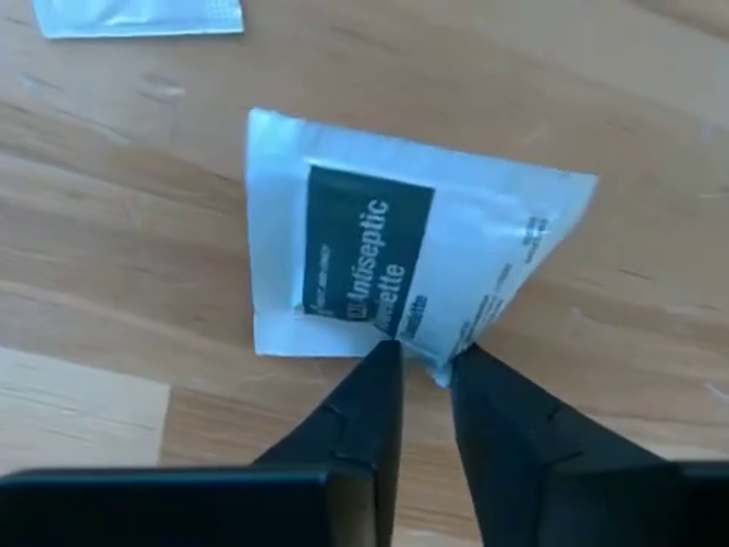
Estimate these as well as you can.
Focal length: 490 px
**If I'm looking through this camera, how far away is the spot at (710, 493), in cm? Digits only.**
3

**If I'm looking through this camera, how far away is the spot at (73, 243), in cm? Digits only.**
11

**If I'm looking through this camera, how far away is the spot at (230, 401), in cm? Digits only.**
12

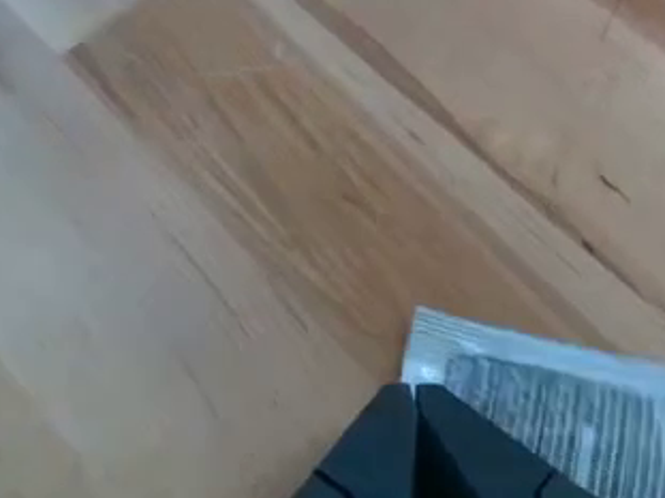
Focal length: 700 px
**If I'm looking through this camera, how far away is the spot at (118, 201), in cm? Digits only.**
15

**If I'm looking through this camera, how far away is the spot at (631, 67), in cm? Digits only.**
15

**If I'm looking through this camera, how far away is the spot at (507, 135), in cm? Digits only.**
15

